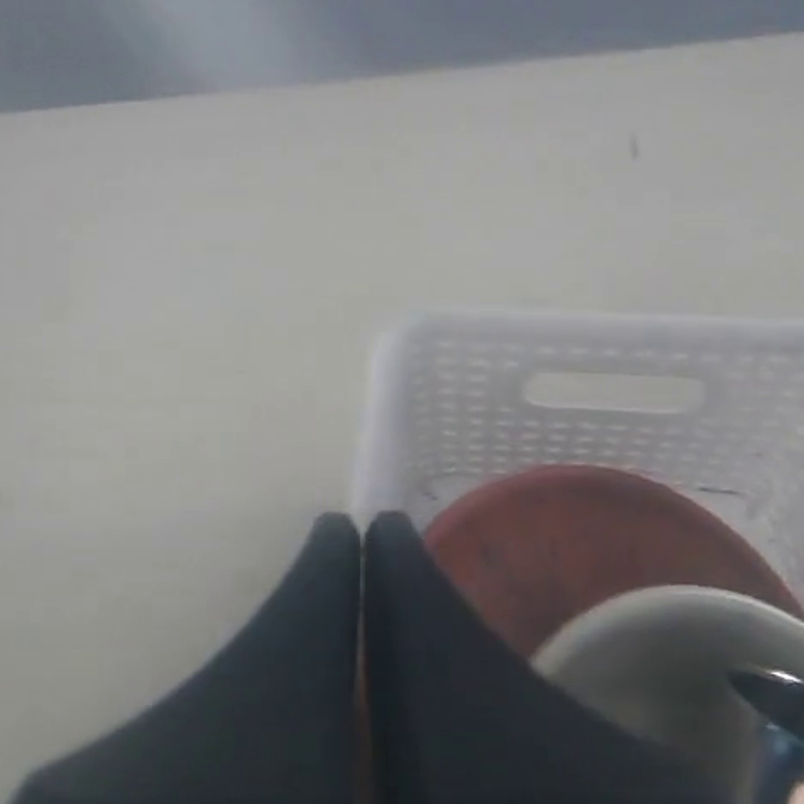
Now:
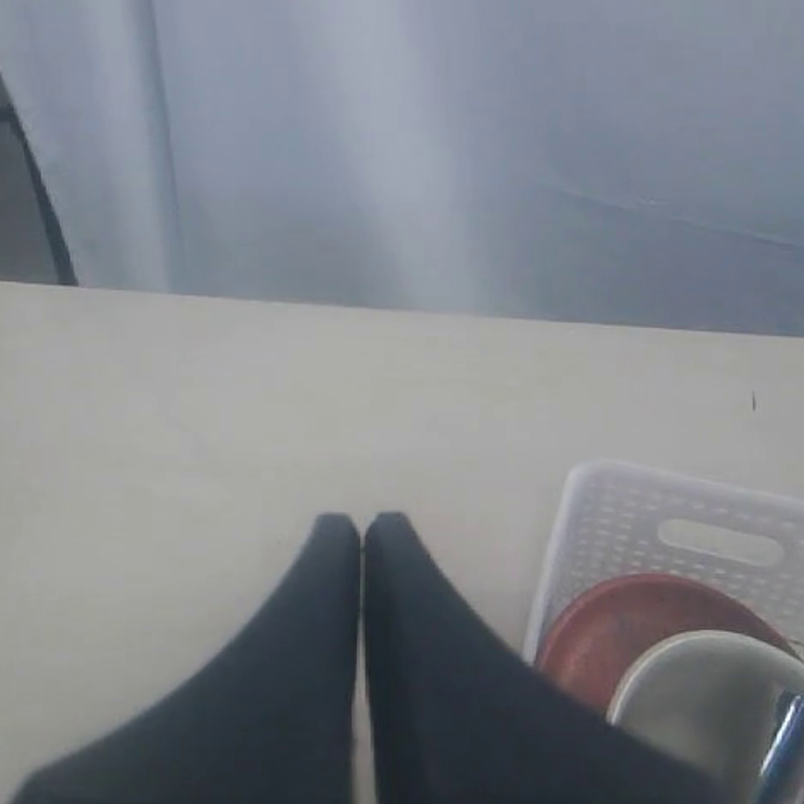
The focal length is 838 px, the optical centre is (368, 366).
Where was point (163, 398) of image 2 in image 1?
out of view
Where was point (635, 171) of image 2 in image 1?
out of view
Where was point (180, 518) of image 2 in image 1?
out of view
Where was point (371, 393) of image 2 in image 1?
[129, 233]
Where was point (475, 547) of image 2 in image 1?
[290, 436]
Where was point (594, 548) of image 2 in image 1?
[441, 428]
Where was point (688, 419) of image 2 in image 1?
[562, 190]
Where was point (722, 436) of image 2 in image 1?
[608, 206]
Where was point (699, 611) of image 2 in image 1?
[592, 509]
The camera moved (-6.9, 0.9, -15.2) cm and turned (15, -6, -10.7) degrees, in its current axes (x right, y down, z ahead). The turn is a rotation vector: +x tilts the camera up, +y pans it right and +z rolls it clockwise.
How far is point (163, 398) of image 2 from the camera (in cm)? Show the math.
Same point in image 1: out of view, so can't triangulate
Depth ≈ 56.1 cm
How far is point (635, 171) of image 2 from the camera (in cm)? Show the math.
Same point in image 1: out of view, so can't triangulate
Depth ≈ 79.6 cm
